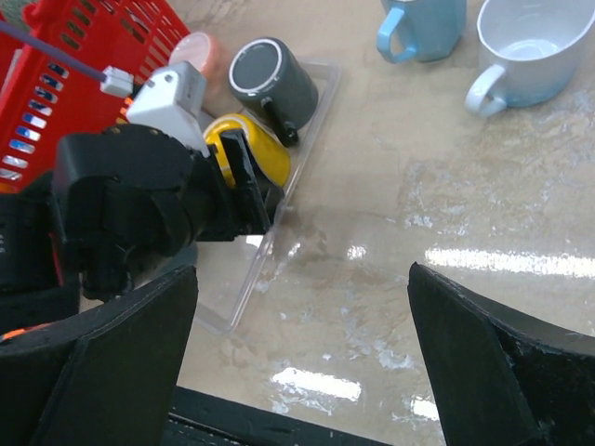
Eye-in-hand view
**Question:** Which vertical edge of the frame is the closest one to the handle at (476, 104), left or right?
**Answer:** right

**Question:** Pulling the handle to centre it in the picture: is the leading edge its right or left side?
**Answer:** left

